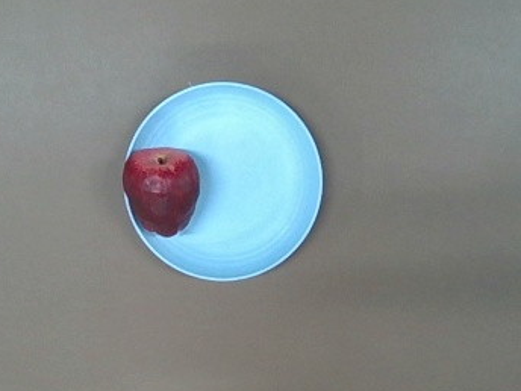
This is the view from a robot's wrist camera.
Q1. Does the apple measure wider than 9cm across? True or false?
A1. False.

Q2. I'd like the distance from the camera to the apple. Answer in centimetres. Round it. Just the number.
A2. 55

